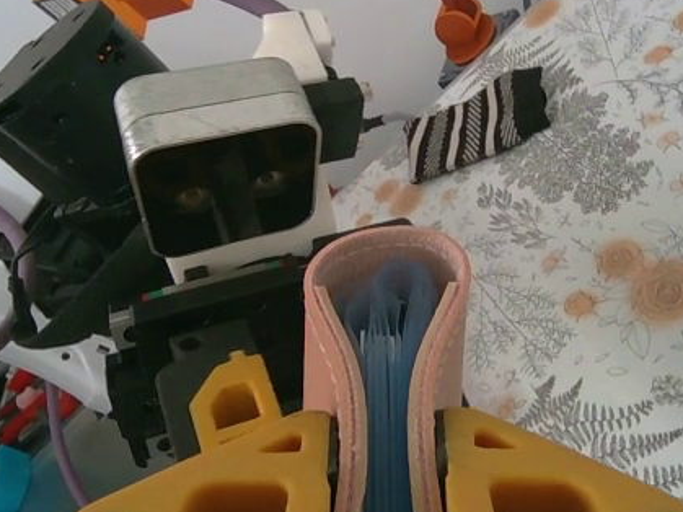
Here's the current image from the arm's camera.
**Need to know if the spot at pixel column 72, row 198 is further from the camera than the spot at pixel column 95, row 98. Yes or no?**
yes

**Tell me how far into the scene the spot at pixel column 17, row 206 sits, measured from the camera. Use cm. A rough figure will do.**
31 cm

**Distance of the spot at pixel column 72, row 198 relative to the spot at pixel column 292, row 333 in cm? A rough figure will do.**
12 cm

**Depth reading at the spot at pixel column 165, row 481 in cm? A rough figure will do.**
7 cm

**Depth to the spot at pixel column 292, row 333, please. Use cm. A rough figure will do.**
18 cm

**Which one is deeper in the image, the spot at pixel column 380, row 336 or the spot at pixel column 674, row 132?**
the spot at pixel column 674, row 132

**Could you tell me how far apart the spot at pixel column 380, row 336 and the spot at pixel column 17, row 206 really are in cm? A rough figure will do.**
27 cm

